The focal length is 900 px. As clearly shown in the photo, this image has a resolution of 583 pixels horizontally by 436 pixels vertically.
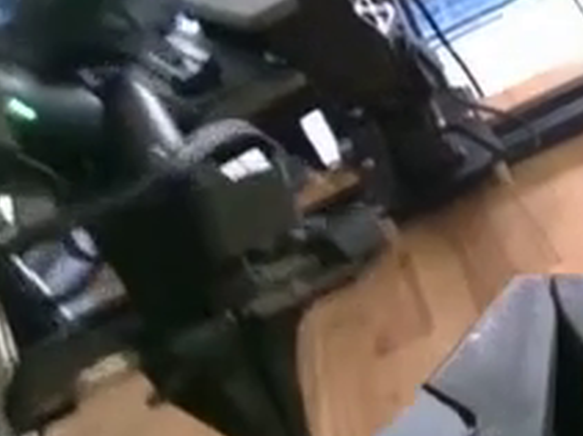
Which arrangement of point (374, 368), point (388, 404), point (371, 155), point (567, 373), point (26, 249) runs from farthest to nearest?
point (371, 155) → point (374, 368) → point (388, 404) → point (26, 249) → point (567, 373)

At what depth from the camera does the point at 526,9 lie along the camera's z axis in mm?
3530

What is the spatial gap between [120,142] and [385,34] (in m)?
0.35

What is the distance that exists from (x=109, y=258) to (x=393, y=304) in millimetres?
306

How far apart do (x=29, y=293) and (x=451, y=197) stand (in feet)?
1.17

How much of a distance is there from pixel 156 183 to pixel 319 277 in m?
0.10

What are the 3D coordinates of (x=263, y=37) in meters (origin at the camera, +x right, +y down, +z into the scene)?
(-0.029, -0.213, 1.068)

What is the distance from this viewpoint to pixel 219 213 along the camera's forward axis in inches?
14.89

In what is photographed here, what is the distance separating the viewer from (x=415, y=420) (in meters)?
0.07

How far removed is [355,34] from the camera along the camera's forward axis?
0.70m

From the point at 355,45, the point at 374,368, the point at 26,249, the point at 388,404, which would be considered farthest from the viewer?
the point at 355,45

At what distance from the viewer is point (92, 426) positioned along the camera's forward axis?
0.74 m

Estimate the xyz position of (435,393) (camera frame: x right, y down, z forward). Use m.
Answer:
(0.012, 0.014, 0.073)

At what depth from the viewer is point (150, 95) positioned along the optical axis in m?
0.42

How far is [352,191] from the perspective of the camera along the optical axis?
82.8 cm

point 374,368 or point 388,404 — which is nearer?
point 388,404

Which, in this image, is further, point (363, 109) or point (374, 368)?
point (363, 109)

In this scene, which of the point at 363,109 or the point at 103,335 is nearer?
the point at 103,335

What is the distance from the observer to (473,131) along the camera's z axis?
2.500 feet

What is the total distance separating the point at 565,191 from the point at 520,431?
64.0 centimetres

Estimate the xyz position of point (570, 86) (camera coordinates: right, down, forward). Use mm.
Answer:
(252, -118, 778)

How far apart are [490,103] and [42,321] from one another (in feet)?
1.45

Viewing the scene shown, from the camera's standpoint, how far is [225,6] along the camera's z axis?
115.6cm
